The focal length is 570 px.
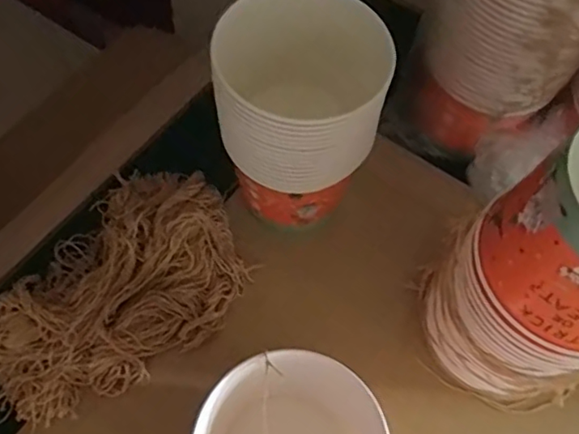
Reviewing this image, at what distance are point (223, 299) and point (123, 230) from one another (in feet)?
0.455

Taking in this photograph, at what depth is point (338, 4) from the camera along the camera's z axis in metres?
0.553

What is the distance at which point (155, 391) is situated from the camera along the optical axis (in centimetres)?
60.8

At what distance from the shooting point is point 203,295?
24.54 inches

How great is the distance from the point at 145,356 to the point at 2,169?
692 millimetres

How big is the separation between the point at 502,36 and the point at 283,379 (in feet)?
1.269

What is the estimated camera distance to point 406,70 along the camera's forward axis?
2.275 ft

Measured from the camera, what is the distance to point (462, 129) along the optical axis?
2.300ft

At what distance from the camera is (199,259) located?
63.1cm

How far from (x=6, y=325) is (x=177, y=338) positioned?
0.568ft

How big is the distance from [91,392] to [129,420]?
1.99 inches

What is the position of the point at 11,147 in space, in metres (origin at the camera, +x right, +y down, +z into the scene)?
(-0.545, -0.136, 1.110)

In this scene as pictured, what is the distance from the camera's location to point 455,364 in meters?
0.599

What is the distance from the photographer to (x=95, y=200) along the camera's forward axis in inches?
28.26

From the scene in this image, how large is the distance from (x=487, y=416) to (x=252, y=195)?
0.341 metres

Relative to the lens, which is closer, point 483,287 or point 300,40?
point 483,287

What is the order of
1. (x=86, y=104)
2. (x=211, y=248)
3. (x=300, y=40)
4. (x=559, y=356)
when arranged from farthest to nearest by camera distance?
(x=86, y=104) > (x=211, y=248) > (x=300, y=40) > (x=559, y=356)

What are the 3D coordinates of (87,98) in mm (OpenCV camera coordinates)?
(-422, -248, 1181)

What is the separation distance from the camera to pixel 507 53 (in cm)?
56.1

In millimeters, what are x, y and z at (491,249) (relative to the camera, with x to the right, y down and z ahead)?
(167, 27, 466)

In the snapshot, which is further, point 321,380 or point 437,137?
point 437,137

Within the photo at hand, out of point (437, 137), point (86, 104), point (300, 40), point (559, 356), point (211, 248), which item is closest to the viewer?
point (559, 356)

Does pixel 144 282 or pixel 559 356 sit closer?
pixel 559 356
